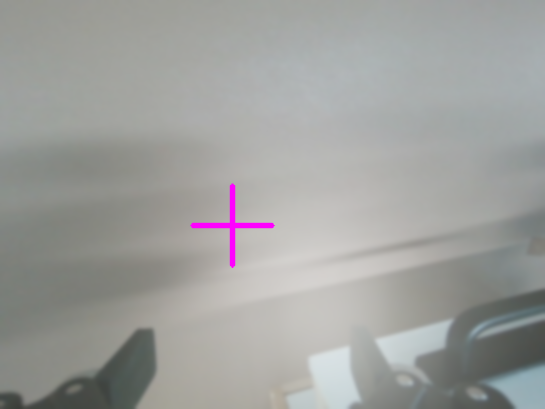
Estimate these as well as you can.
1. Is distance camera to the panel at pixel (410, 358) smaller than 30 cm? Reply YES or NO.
YES
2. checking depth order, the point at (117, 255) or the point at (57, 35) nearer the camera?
the point at (57, 35)
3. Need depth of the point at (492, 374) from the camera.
roughly 19.9 cm
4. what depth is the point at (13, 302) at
roughly 26.4 cm
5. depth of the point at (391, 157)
roughly 31.8 cm
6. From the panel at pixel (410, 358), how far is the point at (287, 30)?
roughly 25.7 cm
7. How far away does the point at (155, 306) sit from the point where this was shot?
roughly 29.6 cm
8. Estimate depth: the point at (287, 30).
roughly 26.3 cm
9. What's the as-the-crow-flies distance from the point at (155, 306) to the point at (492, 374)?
roughly 25.9 cm
